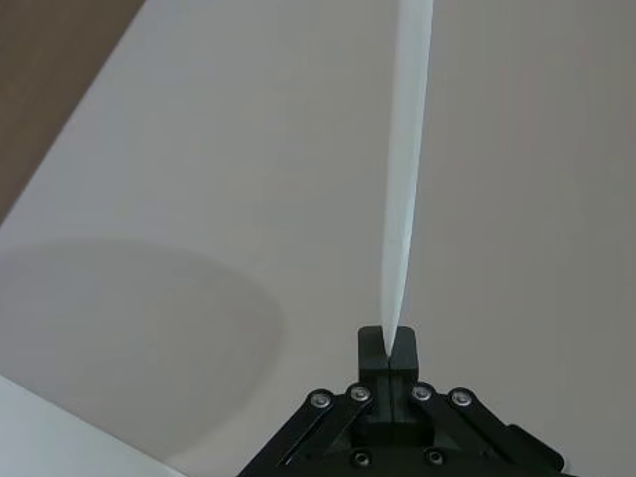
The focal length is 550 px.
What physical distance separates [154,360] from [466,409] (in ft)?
1.862

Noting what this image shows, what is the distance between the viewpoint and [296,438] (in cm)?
14.8

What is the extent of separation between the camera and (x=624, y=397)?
0.631m

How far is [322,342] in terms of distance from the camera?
2.127ft

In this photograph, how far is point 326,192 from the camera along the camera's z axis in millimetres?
624

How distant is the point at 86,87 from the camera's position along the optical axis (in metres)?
0.617

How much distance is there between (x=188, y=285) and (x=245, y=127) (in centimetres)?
19.3

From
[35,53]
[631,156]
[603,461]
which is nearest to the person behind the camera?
[35,53]

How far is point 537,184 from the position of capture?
601mm

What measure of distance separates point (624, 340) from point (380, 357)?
1.897 feet

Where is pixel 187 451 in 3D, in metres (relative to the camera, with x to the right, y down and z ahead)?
(-0.155, 0.255, 0.672)

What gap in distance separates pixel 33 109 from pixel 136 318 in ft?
0.822

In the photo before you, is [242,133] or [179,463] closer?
[242,133]

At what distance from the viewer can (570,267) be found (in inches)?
24.09

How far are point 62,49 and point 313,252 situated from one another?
12.76 inches

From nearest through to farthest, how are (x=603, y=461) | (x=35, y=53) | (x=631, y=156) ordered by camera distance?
(x=35, y=53) → (x=631, y=156) → (x=603, y=461)

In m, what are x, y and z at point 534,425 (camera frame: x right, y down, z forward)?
(0.260, 0.225, 0.638)

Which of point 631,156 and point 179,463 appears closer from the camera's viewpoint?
point 631,156

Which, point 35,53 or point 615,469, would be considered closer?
point 35,53

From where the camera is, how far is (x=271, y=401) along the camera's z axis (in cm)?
66.2

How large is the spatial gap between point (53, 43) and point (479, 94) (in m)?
0.429

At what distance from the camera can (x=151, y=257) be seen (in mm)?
644

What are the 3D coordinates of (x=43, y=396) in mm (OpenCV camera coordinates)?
(-319, 184, 665)
